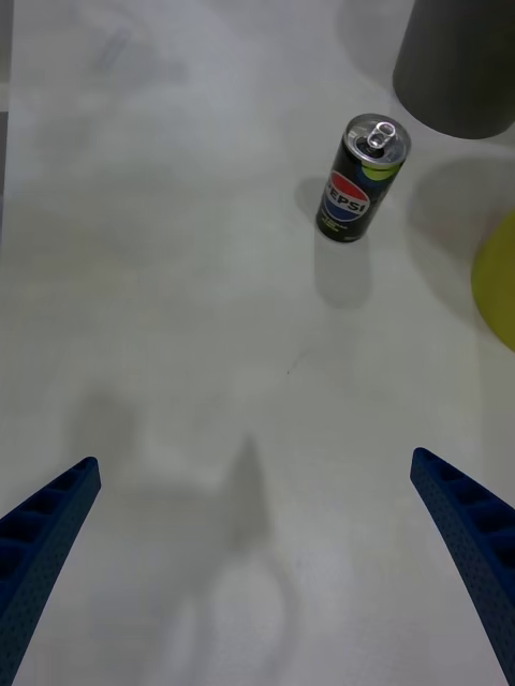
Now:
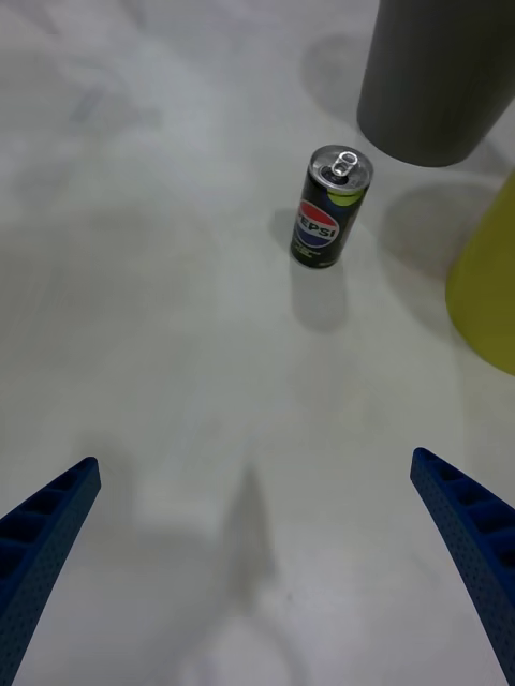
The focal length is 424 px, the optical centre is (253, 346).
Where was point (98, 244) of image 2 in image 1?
[119, 206]
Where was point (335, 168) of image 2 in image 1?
[371, 140]
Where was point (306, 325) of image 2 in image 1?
[327, 301]
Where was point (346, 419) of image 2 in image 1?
[362, 398]
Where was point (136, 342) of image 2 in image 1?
[156, 310]
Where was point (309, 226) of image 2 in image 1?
[338, 199]
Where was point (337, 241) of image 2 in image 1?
[366, 216]
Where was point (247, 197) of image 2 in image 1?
[274, 163]
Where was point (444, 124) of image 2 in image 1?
[488, 93]
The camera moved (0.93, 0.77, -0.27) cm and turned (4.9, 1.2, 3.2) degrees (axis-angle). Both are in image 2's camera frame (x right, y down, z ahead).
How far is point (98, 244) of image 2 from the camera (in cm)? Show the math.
Match in image 1: (119, 206)
Lens distortion: small
Corrected for the turn = (119, 206) rotated by (-4.9, -1.2, -3.2) degrees = (106, 252)
Shift in x = 106 − 98 = 8 px, too small to triangulate
Depth ≈ 39.6 cm
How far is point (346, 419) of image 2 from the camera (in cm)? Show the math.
Match in image 1: (362, 398)
Lens distortion: small
Corrected for the turn = (362, 398) rotated by (-4.9, -1.2, -3.2) degrees = (358, 429)
Shift in x = 358 − 346 = 12 px
Pixels from centre = 358 − 253 = 105 px
Depth = (focal length × move right − pixels from centre × move ahead) ÷ shift = (424 × 0.93 − 105 × (-0.27)) ÷ 12 = (394.32 − (-28.35)) ÷ 12 = 422.67 ÷ 12 = 35.2 cm
